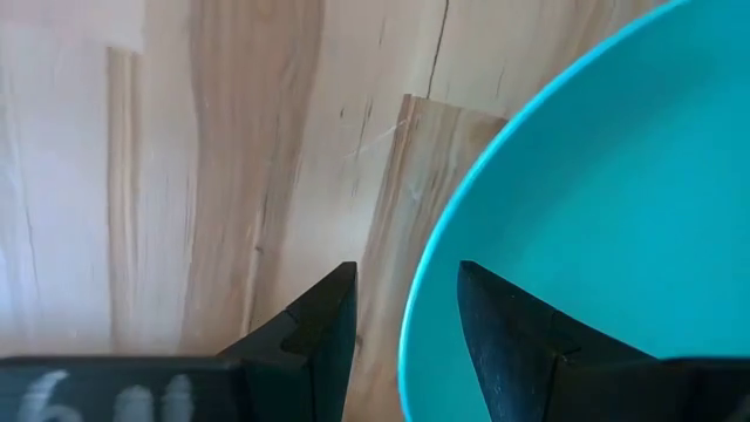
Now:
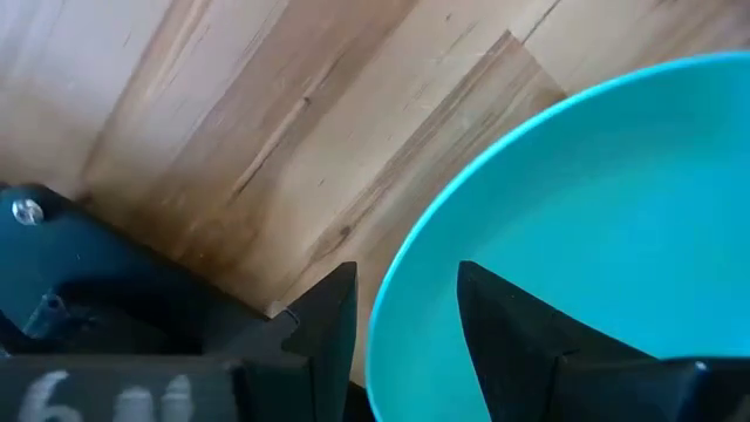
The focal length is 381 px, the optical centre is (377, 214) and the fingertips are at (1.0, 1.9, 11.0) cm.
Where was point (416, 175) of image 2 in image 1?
[395, 262]
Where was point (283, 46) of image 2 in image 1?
[212, 215]
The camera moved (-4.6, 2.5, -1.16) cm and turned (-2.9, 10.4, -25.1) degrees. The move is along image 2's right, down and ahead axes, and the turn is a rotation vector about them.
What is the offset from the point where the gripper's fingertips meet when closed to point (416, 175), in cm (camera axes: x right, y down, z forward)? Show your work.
Match in image 1: (395, 262)
Lens distortion: small
Without the rotation = (395, 262) rotated by (2.9, -10.4, 25.1) degrees = (310, 232)
Parallax in x = 310 - 416 = -106 px
Pixels from centre = 310 - 377 = -67 px
Depth = (focal length × move right - pixels from centre × move ahead) / parallax = (381 × (-4.6) - (-67) × (-1.16)) / (-106) = (-1752.6 - 77.72) / (-106) = -1830.32 / (-106) = 17.3 cm
Right of the camera = (x - centre x) × depth / focal length = (416 - 377) × 17.3 / 381 = 1.8 cm
Down from the camera = (y - centre y) × depth / focal length = (175 - 214) × 17.3 / 381 = -1.8 cm
From the fingertips = (right, down, depth) - fingertips = (1.8, -1.8, 17.3) - (1.0, 1.9, 11.0) = (0.8, -3.7, 6.3) cm
Between the fingers? no
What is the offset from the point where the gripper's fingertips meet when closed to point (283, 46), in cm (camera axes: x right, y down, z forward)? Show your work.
Match in image 1: (212, 215)
Lens distortion: small
Without the rotation = (212, 215) rotated by (2.9, -10.4, 25.1) degrees = (145, 102)
Parallax in x = 145 - 283 = -138 px
Pixels from centre = 145 - 377 = -232 px
Depth = (focal length × move right - pixels from centre × move ahead) / parallax = (381 × (-4.6) - (-232) × (-1.16)) / (-138) = (-1752.6 - 269.12) / (-138) = -2021.72 / (-138) = 14.7 cm
Right of the camera = (x - centre x) × depth / focal length = (283 - 377) × 14.7 / 381 = -3.6 cm
Down from the camera = (y - centre y) × depth / focal length = (46 - 214) × 14.7 / 381 = -6.5 cm
From the fingertips = (right, down, depth) - fingertips = (-3.6, -6.5, 14.7) - (1.0, 1.9, 11.0) = (-4.6, -8.4, 3.7) cm
Between the fingers? no
